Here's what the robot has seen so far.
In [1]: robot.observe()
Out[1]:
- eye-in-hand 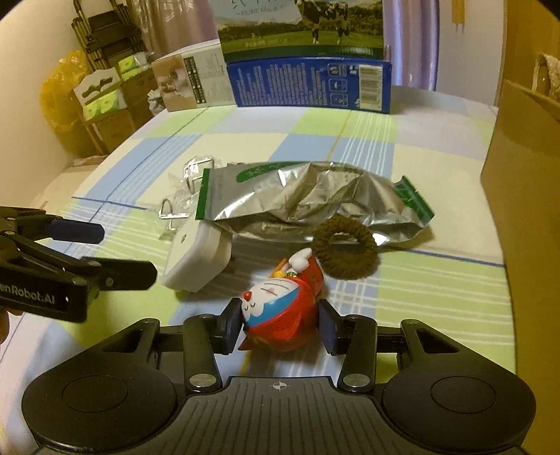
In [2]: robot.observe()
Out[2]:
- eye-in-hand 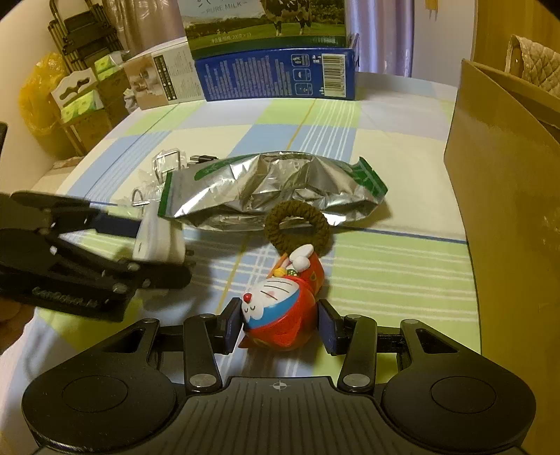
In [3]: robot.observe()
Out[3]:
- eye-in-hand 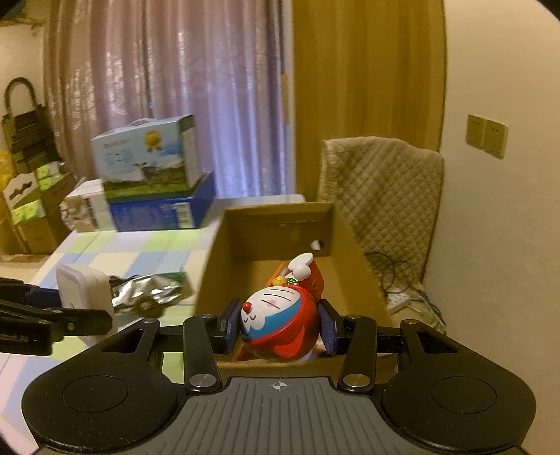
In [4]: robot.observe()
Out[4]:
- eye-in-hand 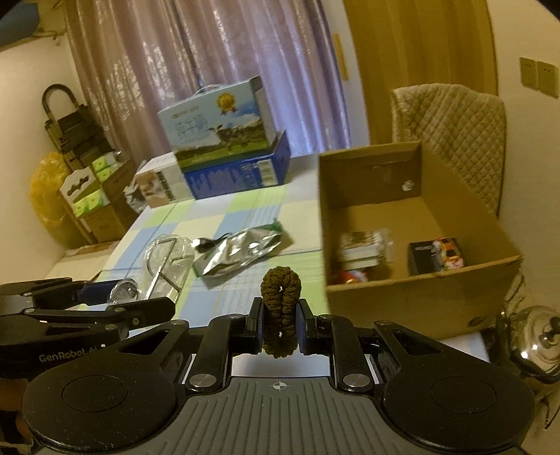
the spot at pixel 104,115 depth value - 1607 mm.
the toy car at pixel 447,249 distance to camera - 297 mm.
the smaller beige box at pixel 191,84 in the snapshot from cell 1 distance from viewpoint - 442 mm.
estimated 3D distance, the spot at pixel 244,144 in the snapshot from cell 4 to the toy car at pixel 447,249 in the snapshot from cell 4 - 531 mm.
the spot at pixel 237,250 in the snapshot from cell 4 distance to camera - 481 mm.
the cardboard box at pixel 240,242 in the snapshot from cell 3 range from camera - 532 mm.
